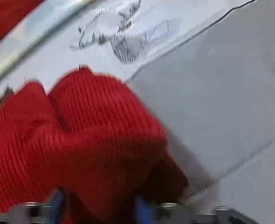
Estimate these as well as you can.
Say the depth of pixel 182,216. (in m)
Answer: 0.087
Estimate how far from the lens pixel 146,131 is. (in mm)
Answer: 138
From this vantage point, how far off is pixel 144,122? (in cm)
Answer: 14.4
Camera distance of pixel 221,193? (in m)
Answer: 0.212
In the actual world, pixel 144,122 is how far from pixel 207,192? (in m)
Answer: 0.118
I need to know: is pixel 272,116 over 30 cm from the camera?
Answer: No
